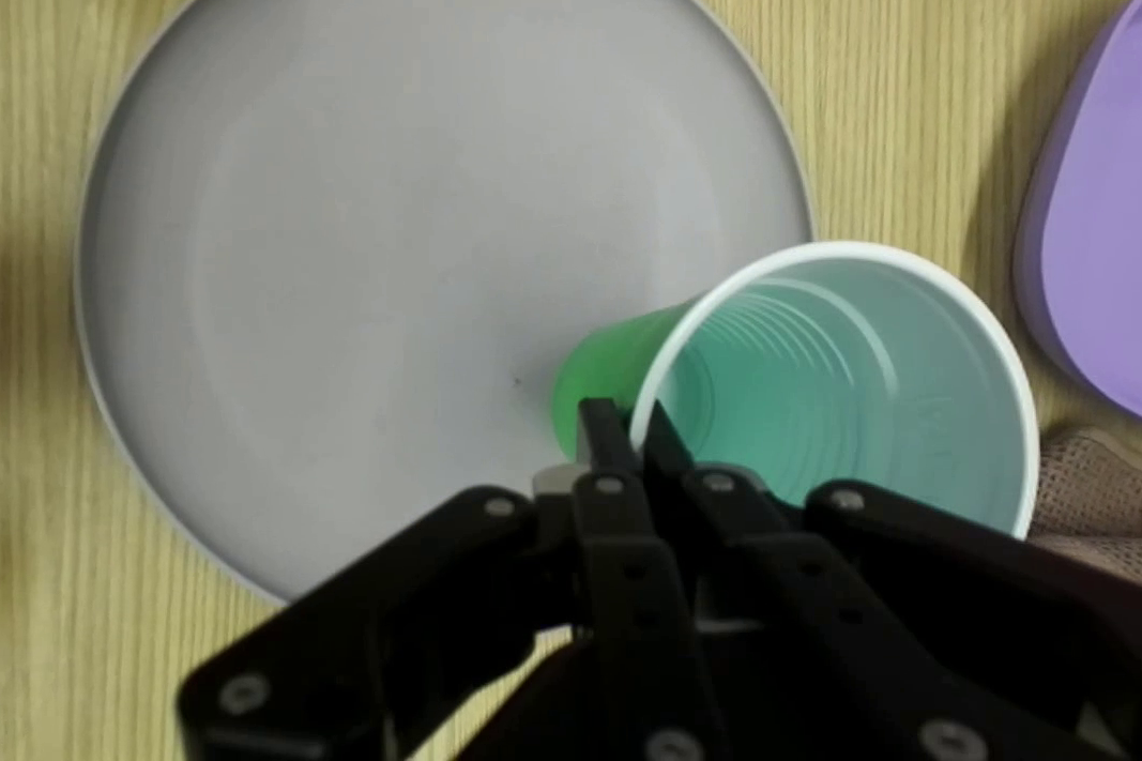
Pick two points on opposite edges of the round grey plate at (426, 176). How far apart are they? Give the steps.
Real size ≈ 26.9 cm
Edges: (89, 370), (747, 62)
Size in pixels = √((747 - 89)² + (370 - 62)²) = 727 px
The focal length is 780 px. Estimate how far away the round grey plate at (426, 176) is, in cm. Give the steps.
Depth = focal length × real size / size in pixels = 780 × 26.9 / 727 = 28.9 cm
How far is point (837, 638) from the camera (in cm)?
8.7
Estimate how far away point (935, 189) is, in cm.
31.8
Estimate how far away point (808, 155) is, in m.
0.311
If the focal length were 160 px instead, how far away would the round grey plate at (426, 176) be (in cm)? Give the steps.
Depth = focal length × real size / size in pixels = 160 × 26.9 / 727 = 5.9 cm
